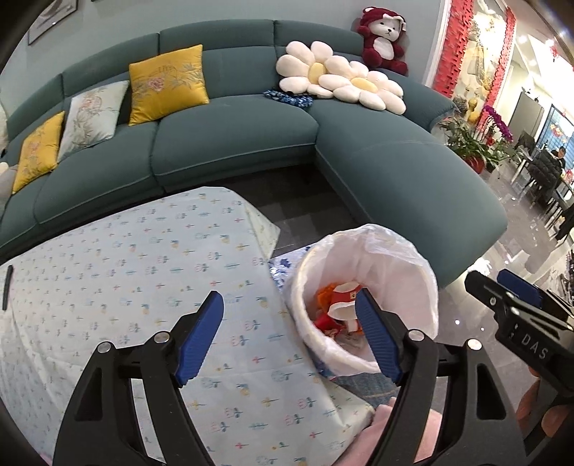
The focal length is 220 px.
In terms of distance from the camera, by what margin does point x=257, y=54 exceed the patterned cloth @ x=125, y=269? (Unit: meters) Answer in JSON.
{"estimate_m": 0.668}
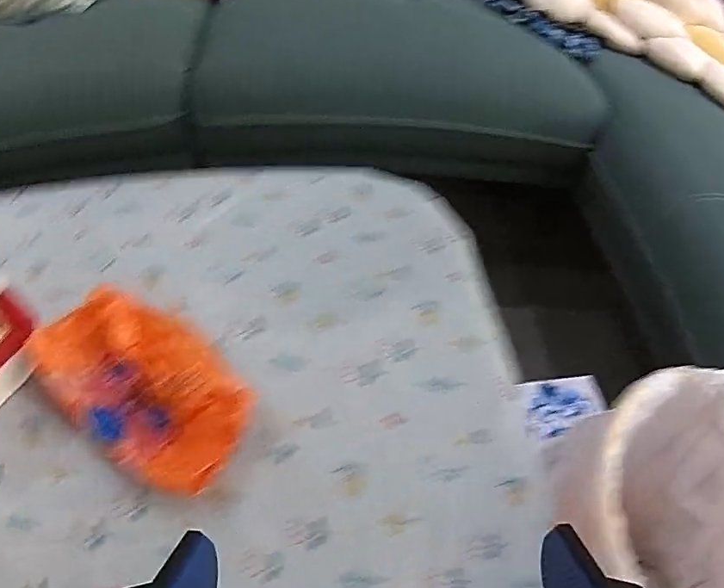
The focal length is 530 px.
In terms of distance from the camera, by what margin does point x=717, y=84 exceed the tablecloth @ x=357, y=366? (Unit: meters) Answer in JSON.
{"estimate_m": 0.608}
